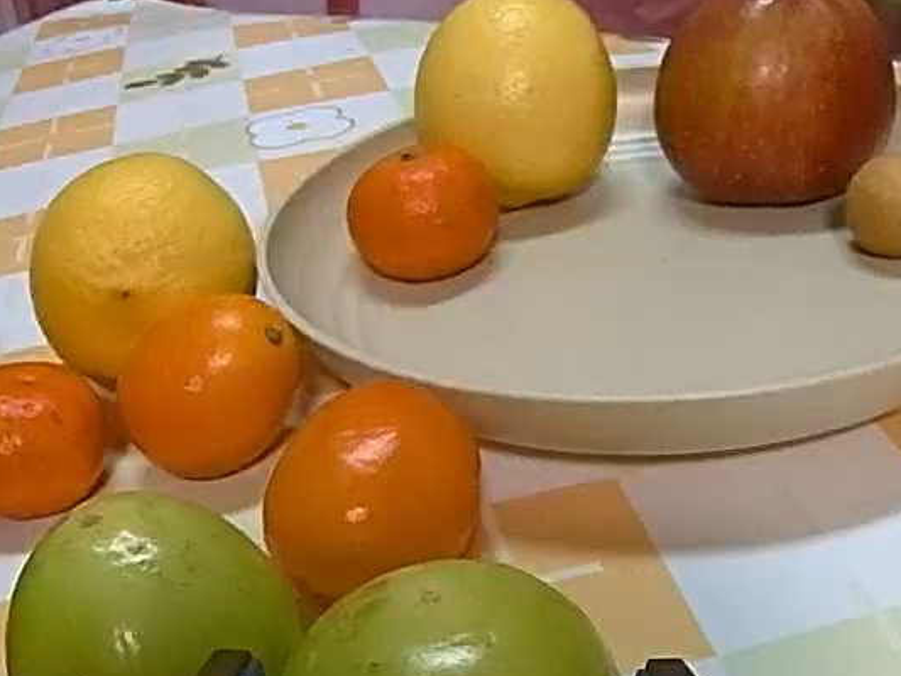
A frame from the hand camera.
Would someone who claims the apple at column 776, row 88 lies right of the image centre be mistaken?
no

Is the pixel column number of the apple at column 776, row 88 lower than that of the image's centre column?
no

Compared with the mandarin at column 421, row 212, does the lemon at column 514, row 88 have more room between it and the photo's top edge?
no

